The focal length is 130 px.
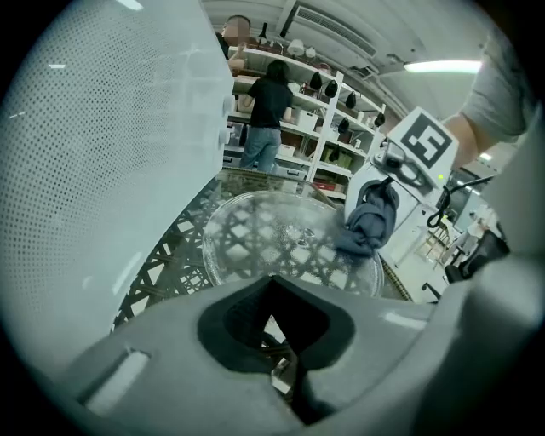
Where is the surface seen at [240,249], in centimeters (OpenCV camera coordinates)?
(-4.0, 4.2, 16.3)

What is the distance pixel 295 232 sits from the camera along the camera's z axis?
0.691 ft

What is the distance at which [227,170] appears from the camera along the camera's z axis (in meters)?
0.41

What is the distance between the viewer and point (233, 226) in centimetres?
19.4

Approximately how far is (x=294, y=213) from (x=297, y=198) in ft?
0.14

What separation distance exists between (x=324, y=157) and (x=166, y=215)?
2290 millimetres

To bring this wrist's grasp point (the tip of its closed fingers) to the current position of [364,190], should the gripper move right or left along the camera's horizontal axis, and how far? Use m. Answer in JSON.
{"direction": "right", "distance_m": 0.127}

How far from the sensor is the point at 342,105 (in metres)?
1.71

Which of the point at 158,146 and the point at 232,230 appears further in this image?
the point at 232,230

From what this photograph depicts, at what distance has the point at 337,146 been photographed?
1605 mm

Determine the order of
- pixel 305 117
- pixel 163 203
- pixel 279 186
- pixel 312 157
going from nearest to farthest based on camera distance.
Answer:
pixel 163 203 < pixel 279 186 < pixel 305 117 < pixel 312 157

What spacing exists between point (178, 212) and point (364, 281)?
0.884ft

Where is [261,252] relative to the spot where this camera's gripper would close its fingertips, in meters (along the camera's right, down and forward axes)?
(-0.021, -0.006, 0.055)

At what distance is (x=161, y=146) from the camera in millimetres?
88

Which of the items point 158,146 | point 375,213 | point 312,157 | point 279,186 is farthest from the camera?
point 312,157

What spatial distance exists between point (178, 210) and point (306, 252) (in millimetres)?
186

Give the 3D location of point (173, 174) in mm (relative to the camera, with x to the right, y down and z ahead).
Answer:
(-111, -47, 121)

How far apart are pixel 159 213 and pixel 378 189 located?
279mm

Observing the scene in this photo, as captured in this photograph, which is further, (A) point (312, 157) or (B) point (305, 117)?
(A) point (312, 157)

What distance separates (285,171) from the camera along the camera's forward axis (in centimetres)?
163.1

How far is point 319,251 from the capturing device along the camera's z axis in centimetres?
18.3

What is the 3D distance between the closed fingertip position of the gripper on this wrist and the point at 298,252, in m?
0.07

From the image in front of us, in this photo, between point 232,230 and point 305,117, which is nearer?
point 232,230

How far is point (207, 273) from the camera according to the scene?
125 mm

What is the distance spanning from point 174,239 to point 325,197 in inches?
15.33

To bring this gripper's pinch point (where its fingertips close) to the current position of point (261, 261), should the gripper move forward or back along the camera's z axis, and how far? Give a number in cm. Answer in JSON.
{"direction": "forward", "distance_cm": 4.4}

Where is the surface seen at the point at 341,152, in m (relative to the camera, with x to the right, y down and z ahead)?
(1.234, -1.135, 1.941)
